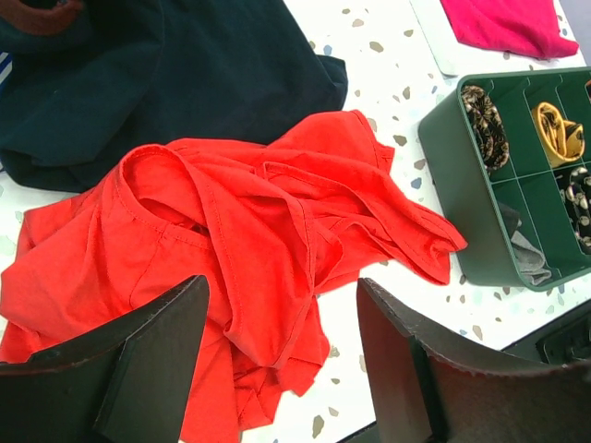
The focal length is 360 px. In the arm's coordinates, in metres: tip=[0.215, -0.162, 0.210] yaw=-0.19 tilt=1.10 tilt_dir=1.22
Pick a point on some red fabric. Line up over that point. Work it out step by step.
Red fabric: pixel (282, 221)
Going straight down, the gripper lands at: (237, 295)
Offset right in the image: about 0.030 m
Offset up in the image: about 0.055 m
Image right, in the arm's axes = (cos(yaw), sin(yaw)) = (cos(-0.19), sin(-0.19)) = (0.982, -0.189)
Image up, in the arm's axes = (-sin(yaw), cos(yaw)) = (0.189, 0.982)
Move = offset right * image right + offset up * image up = 0.030 * (0.982, -0.189) + 0.055 * (0.189, 0.982) = (0.040, 0.048) m
Target = tip + move = (0.215, -0.162) + (0.040, 0.048) = (0.255, -0.114) m
Length of the move = sqrt(0.040^2 + 0.048^2) = 0.062 m
Lined up to begin with (within 0.02 m)? 0.062 >= 0.02, so no
